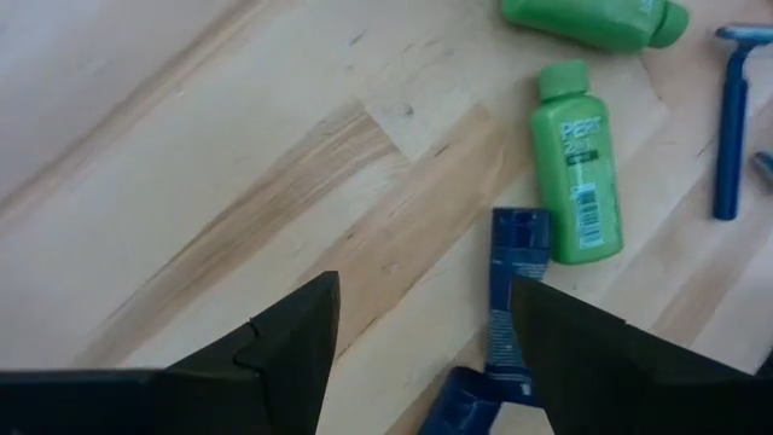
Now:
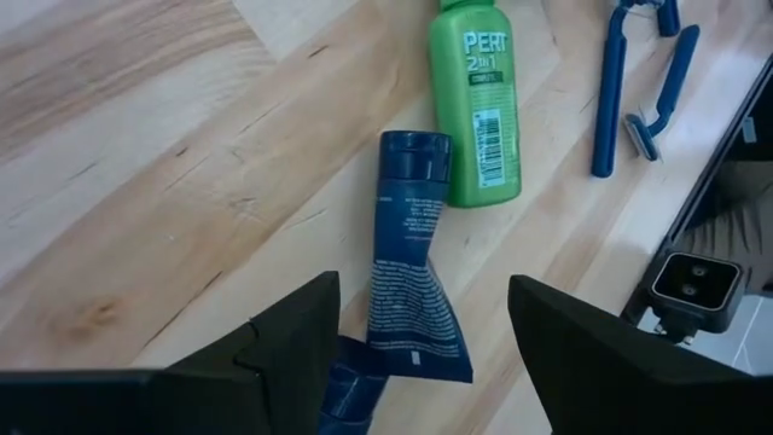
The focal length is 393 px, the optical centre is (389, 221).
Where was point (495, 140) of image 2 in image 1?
[593, 208]
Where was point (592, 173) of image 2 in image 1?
[714, 216]
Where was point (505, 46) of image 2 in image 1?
[600, 127]
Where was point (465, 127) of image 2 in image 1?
[565, 200]
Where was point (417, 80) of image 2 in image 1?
[522, 158]
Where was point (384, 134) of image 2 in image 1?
[495, 210]
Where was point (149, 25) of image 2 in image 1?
[332, 155]
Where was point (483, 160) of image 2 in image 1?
[582, 225]
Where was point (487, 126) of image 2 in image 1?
[585, 197]
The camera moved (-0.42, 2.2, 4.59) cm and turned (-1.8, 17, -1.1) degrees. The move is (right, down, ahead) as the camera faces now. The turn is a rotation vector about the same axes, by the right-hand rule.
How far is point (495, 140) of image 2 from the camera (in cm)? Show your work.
Same point in image 1: (593, 208)
Lens distortion: small
Without the rotation = (593, 208) rotated by (1.8, -17, 1.1) degrees = (462, 200)
Parallax in y = 200 − 140 = 60 px
Pixels from centre = 200 − 221 = -21 px
Depth = (focal length × move down − pixels from centre × move ahead) / parallax = (393 × 2.2 − (-21) × 4.59) / 60 = (864.6 − (-96.39)) / 60 = 960.99 / 60 = 16.0 cm
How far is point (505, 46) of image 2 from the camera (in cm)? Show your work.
Same point in image 1: (600, 127)
Lens distortion: small
Without the rotation = (600, 127) rotated by (1.8, -17, 1.1) degrees = (470, 127)
Parallax in y = 127 − 46 = 81 px
Pixels from centre = 127 − 221 = -94 px
Depth = (focal length × move down − pixels from centre × move ahead) / parallax = (393 × 2.2 − (-94) × 4.59) / 81 = (864.6 − (-431.46)) / 81 = 1296.06 / 81 = 16.0 cm
